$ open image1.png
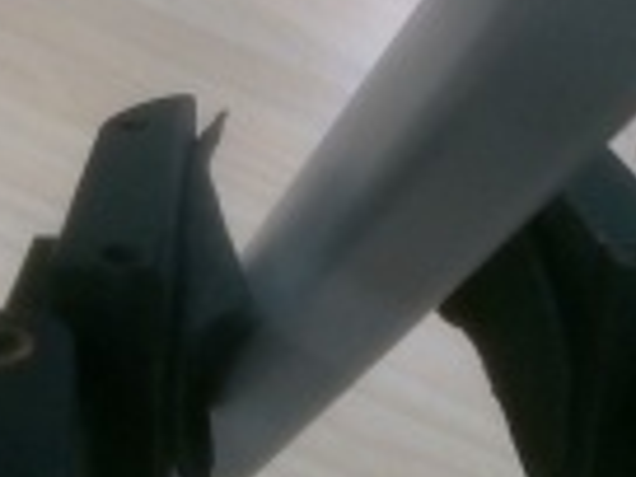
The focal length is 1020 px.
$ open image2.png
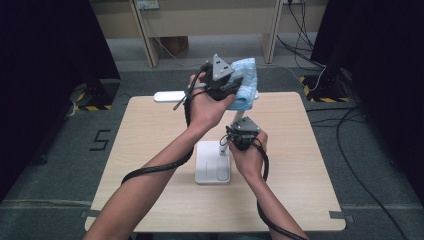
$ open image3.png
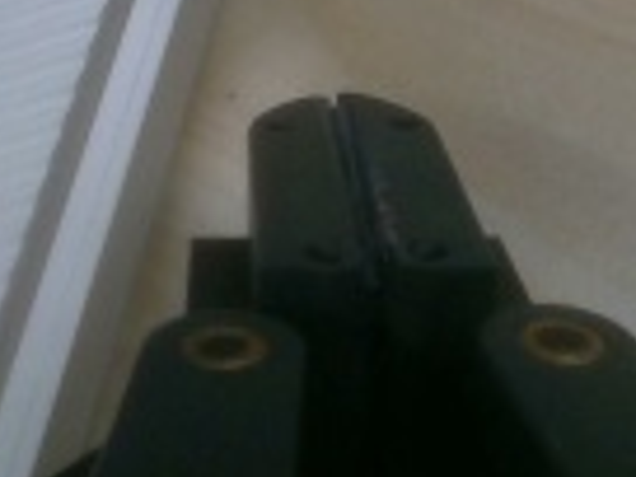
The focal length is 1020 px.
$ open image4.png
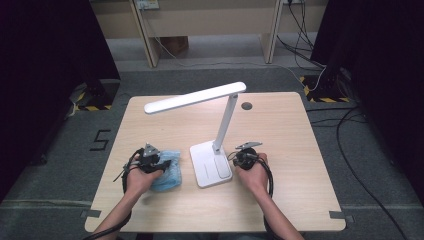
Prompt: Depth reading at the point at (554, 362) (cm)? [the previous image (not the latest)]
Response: Approximately 7.0cm.

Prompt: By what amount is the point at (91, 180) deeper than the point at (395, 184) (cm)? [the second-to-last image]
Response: That's about 2.9cm.

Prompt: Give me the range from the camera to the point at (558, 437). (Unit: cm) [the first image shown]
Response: Looks like 8.6cm.

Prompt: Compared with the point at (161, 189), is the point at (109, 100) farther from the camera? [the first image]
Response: Yes.

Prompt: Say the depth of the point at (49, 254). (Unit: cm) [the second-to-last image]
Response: Roughly 11.2cm from the viewpoint.

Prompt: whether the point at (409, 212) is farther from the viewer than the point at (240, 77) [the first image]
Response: No.

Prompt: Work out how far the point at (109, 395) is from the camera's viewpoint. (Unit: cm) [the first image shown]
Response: About 7.7cm.

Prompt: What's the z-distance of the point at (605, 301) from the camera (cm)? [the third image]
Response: The camera is 12.2cm from the point at (605, 301).

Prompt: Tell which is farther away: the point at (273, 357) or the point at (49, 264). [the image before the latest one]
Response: The point at (49, 264) is more distant.

